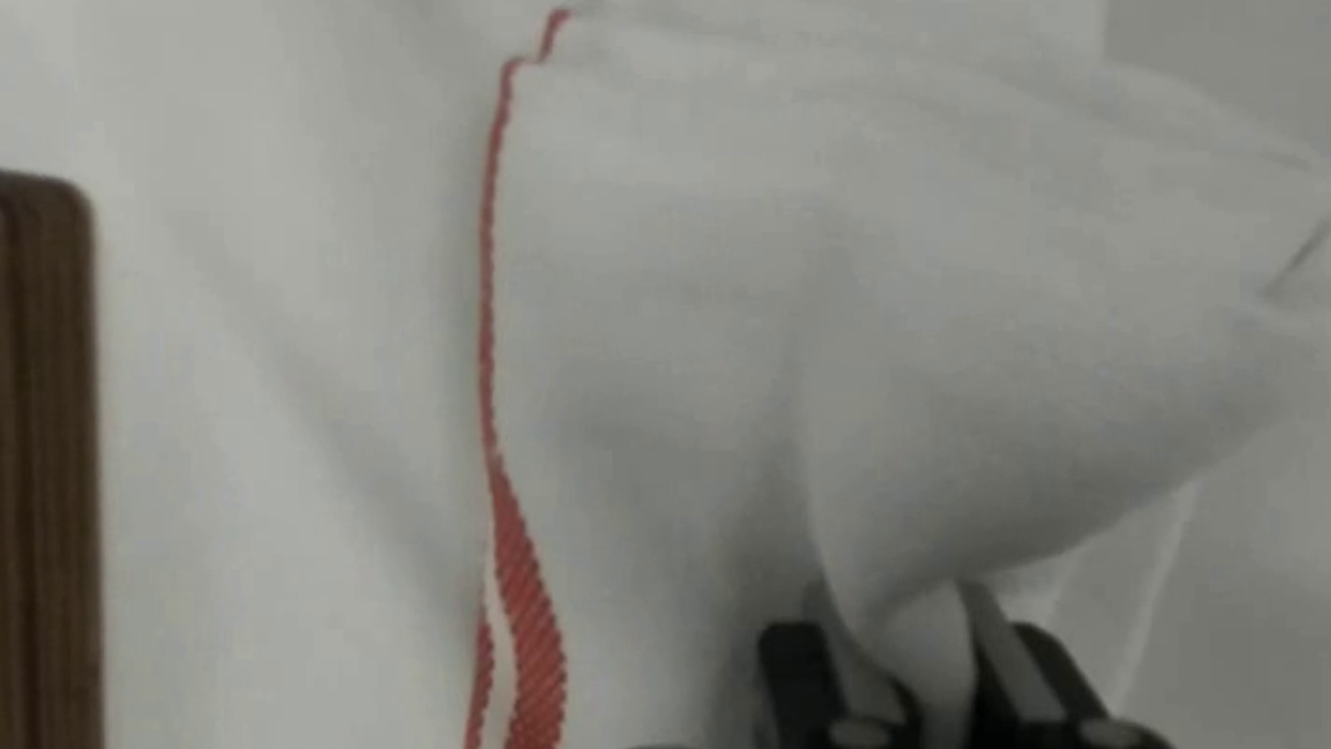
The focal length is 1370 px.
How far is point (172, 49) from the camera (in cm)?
18.9
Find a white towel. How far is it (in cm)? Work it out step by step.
Location: (919, 279)
Opposite edges: (483, 388), (1260, 426)
Size in the image = √((1260 − 483)² + (426 − 388)²) = 778 px
Real size ≈ 8.9 cm
Depth = focal length × real size / size in the image = 1370 × 8.9 / 778 = 15.7 cm
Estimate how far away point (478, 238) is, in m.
0.190
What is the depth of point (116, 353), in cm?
20.3
